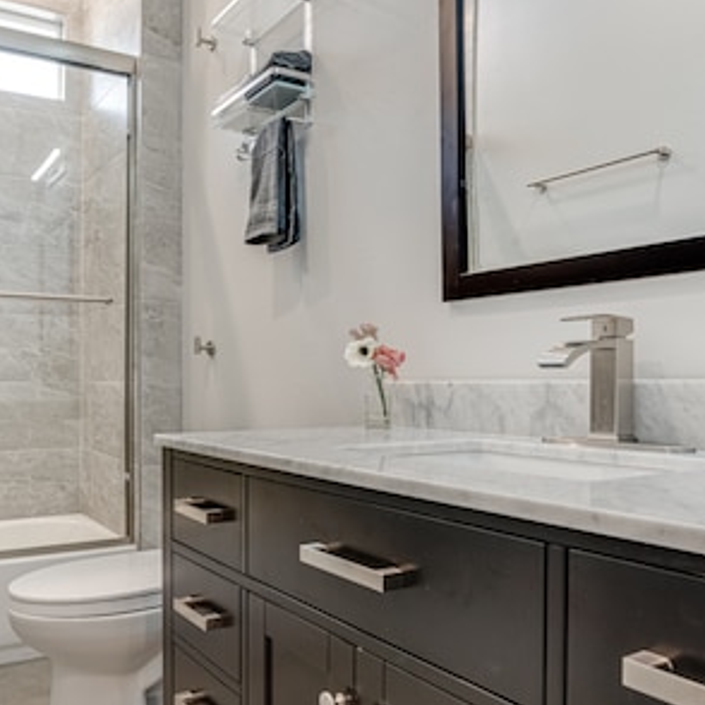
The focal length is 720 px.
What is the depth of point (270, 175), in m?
1.99
